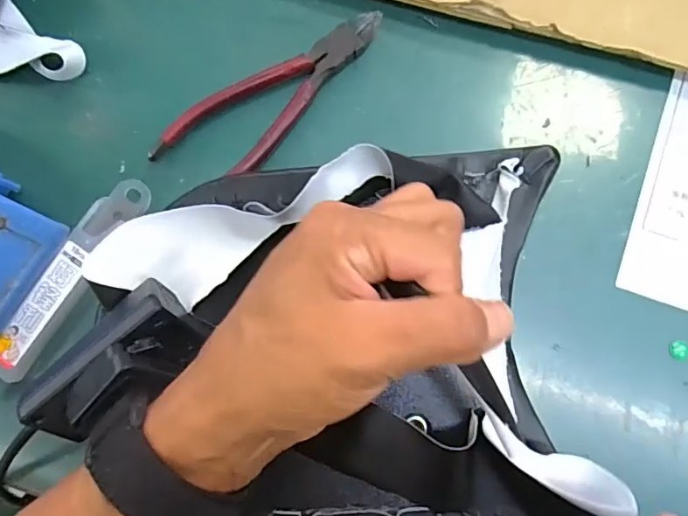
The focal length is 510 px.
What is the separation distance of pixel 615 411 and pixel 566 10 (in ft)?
0.723

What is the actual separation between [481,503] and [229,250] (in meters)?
0.156

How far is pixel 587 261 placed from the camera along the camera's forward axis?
0.284 metres

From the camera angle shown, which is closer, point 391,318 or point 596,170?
point 391,318

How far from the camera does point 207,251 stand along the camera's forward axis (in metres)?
0.234

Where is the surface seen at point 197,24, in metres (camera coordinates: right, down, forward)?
(-0.090, -0.142, 0.301)

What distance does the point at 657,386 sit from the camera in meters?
0.274

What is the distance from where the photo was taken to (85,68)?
297mm

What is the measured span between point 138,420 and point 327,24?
0.241 m

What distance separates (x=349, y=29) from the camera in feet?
0.963

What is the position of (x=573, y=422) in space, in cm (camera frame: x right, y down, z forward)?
(11.9, 8.6, 27.3)

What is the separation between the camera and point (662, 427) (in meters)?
0.270

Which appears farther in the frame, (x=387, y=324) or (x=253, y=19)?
(x=253, y=19)

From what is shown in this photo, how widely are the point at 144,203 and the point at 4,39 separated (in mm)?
136

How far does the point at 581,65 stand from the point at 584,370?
17.2 centimetres

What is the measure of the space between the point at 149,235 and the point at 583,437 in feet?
0.790

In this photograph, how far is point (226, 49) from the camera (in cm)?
30.3

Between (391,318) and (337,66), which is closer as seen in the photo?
(391,318)

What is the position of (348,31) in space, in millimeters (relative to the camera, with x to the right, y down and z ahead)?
(2, -133, 293)

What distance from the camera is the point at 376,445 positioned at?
0.215 metres

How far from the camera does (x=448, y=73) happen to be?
0.302m
